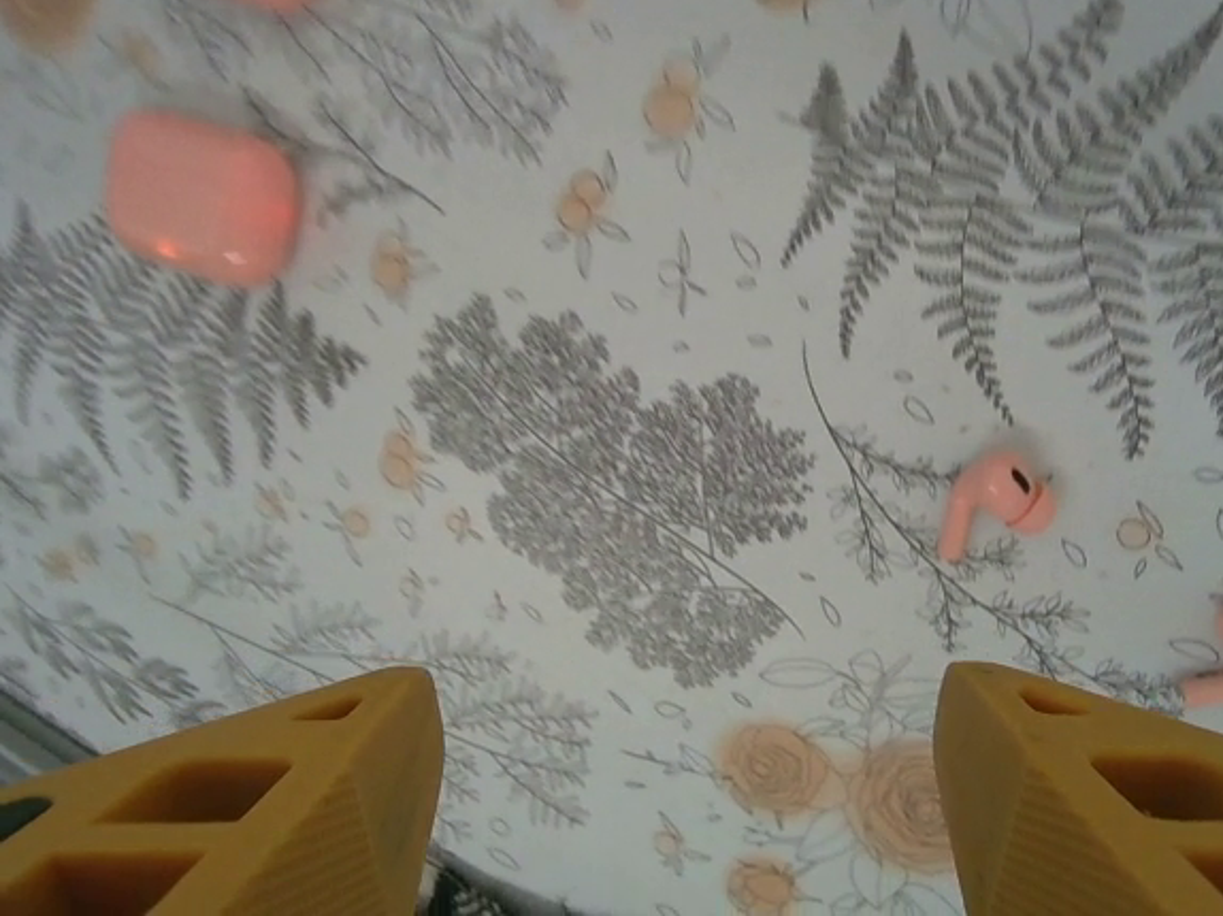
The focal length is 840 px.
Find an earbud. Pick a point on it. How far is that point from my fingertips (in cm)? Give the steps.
Where the fingertips would meet: pixel (689, 708), depth ~ 9.4 cm
Earbud: pixel (996, 484), depth ~ 19.7 cm
Ahead = object depth - fingertip depth = 19.7 - 9.4 = 10.3 cm
Right of the fingertips ~ 7.3 cm
Down from the fingertips ~ -1.5 cm
Straight-line distance = sqrt(ahead**2 + right**2 + down**2) = sqrt(10.3**2 + 7.3**2 + (-1.5)**2) = 12.7 cm
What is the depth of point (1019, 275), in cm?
20.0
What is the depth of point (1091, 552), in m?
0.205
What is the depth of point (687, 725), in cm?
24.2
